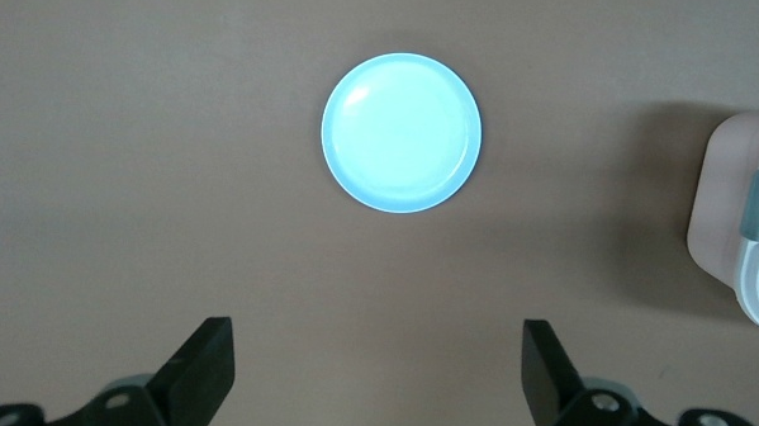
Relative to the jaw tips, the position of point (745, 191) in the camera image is higher.
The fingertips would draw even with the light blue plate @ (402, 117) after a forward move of 0.43 m.
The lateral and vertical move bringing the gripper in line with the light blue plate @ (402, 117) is 0.00 m right and 0.08 m up.
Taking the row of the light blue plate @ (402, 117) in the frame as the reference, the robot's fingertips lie below it.
